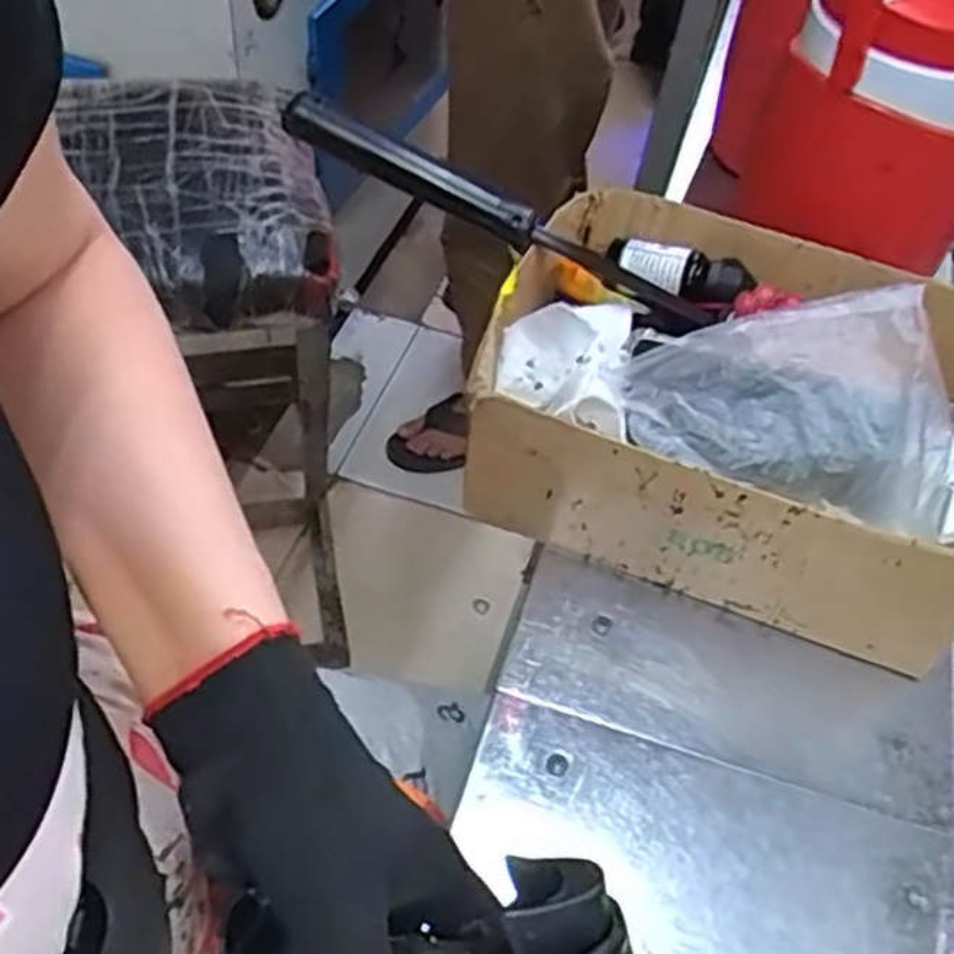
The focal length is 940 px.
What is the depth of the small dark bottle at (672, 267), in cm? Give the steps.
Endpoints: (606, 251), (752, 289)
Actual size ≈ 9.1 cm
Apparent size = √((752 - 606)² + (289 - 251)²) = 151 px
Distance from the camera = focal length × actual size / apparent size = 940 × 9.1 / 151 = 56.6 cm
